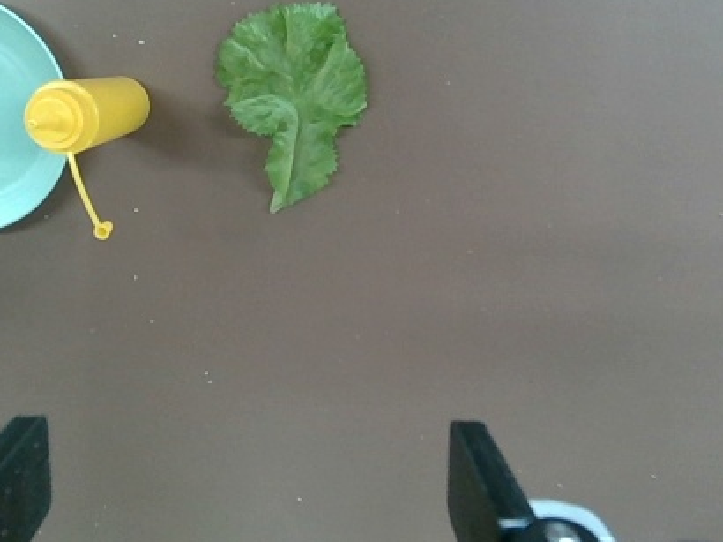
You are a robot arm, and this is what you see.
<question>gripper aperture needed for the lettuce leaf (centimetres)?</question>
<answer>10.8</answer>
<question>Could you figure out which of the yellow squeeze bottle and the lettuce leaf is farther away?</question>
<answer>lettuce leaf</answer>
